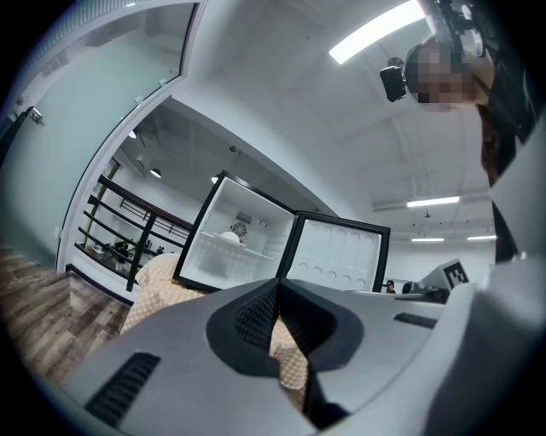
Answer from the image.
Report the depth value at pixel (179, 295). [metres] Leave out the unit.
0.345
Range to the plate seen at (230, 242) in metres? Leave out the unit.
0.513
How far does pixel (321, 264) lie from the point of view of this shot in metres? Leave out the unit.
0.500
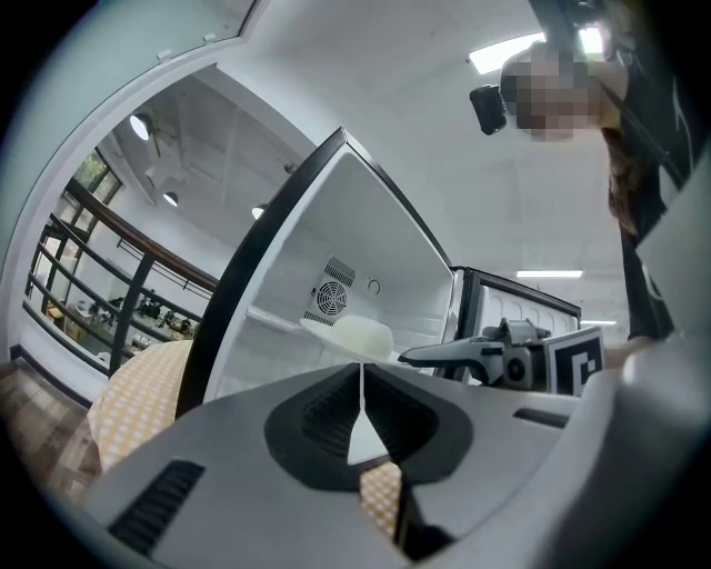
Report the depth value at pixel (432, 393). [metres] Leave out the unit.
0.066
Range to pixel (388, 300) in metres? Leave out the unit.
0.508
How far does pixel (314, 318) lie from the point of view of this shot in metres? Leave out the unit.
0.383
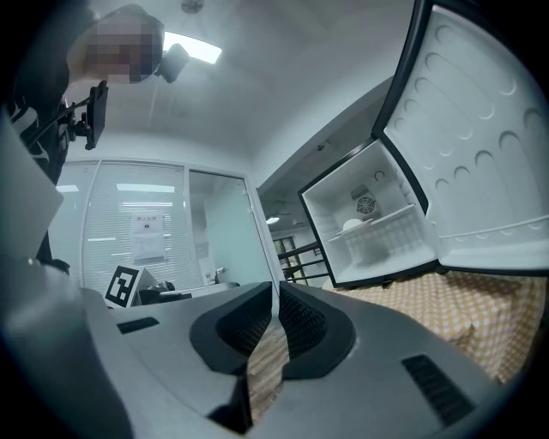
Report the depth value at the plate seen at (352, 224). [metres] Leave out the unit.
0.460
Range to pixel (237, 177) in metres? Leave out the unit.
1.966
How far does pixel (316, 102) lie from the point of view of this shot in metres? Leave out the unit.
1.297
